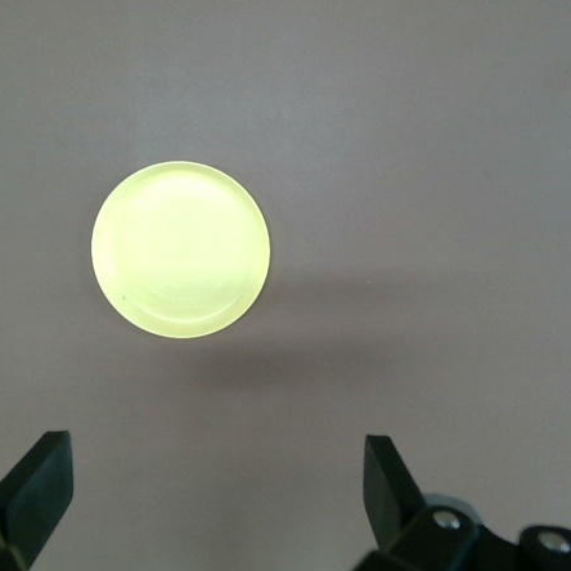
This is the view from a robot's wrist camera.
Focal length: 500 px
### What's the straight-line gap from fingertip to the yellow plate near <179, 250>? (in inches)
15.2 inches

